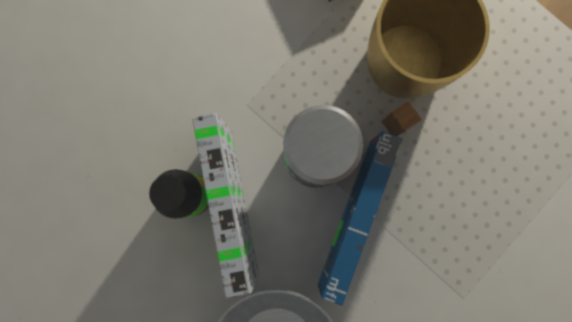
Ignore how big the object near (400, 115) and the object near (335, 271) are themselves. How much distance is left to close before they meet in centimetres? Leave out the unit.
1.1

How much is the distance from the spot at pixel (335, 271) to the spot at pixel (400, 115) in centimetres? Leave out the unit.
15.6

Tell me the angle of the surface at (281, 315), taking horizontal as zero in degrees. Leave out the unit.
0

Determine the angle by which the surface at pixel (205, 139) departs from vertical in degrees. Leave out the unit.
90

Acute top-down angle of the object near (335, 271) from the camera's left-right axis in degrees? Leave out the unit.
69

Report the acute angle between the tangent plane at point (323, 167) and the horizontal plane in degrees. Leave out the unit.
0

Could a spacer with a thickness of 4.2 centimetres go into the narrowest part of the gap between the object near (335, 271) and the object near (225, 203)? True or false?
true

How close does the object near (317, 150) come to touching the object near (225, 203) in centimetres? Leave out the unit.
4.9

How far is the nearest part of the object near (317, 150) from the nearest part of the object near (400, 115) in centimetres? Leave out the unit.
4.3

